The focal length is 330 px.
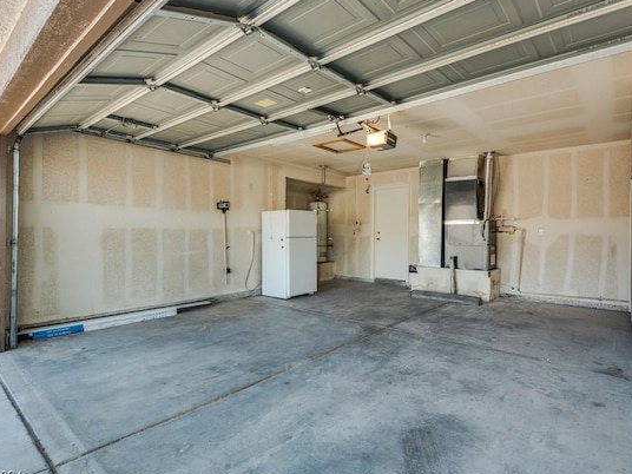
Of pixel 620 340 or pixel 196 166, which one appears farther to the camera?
pixel 196 166

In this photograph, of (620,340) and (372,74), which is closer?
(372,74)

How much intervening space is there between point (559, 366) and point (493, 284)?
2.93m

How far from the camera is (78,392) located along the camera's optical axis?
8.37ft

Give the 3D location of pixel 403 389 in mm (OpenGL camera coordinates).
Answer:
(664, -1140, -2434)

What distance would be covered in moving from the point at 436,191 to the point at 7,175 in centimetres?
588

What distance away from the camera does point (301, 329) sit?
13.2 ft

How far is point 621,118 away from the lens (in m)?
3.81

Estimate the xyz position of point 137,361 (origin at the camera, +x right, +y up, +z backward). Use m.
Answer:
(-1.63, -1.14, -3.14)

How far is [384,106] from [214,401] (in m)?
2.96

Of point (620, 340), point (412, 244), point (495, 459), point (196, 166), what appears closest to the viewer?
point (495, 459)

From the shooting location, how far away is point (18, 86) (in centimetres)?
242

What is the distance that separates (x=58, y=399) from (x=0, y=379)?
0.80 m

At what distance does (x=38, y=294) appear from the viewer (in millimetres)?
4005

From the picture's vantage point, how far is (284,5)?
1875mm

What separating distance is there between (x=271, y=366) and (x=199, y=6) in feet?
8.70

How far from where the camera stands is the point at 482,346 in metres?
3.33

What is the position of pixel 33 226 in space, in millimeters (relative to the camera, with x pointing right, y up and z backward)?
(-3186, 112, -3957)

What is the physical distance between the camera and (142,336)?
390 centimetres

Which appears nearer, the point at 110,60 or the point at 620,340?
the point at 110,60

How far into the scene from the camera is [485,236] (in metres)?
5.43

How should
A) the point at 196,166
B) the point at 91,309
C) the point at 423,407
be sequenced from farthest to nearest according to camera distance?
the point at 196,166 → the point at 91,309 → the point at 423,407

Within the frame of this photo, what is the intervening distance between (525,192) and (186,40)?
566cm
